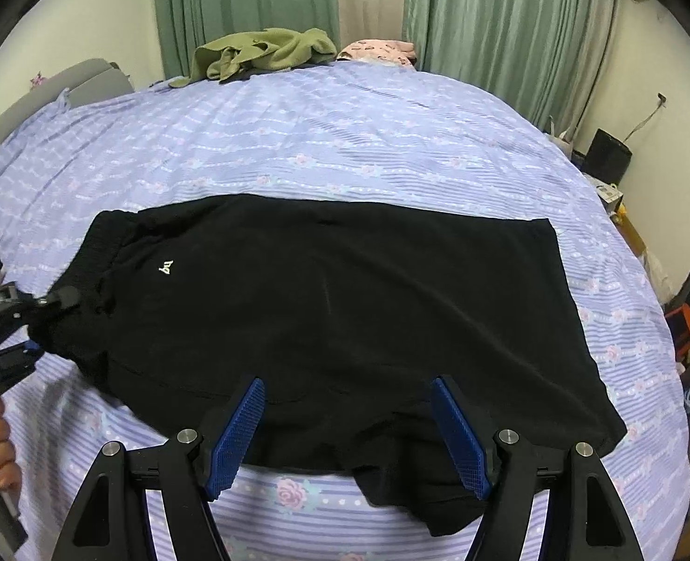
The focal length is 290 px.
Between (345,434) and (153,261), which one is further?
(153,261)

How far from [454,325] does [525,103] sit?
2230 millimetres

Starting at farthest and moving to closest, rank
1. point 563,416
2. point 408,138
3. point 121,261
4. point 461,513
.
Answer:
point 408,138
point 121,261
point 563,416
point 461,513

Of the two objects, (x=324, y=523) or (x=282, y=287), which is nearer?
(x=324, y=523)

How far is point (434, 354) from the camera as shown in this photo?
0.19 metres

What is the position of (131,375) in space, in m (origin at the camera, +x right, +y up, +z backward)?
(-0.161, -0.067, -0.162)

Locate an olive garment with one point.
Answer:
(259, 53)

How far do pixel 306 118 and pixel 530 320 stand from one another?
476 millimetres

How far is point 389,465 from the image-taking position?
0.479 ft

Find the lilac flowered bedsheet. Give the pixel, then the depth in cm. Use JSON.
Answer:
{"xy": [343, 132], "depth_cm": 42.9}

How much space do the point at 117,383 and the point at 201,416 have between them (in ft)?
0.27

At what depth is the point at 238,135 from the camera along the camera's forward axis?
1.360 ft

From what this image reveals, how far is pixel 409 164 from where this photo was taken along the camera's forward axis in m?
0.38

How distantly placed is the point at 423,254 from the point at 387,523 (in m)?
0.22

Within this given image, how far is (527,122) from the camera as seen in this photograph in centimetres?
71.9

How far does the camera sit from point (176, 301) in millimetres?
201

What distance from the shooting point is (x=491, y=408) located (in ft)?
0.55

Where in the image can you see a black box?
(613,155)

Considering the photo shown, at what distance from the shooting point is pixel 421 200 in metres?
0.32

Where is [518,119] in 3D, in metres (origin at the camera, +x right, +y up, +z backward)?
(0.564, 0.541, -0.707)
